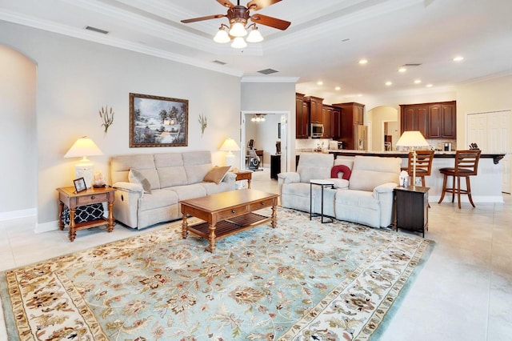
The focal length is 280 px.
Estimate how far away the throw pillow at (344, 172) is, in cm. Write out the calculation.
Opposite edges: (330, 172), (351, 172)
True size: about 36.5 cm
Size in pixels = 351 - 330 = 21 px
Distance = focal length * true size / size in pixels = 280 * 36.5 / 21 = 486.7 cm
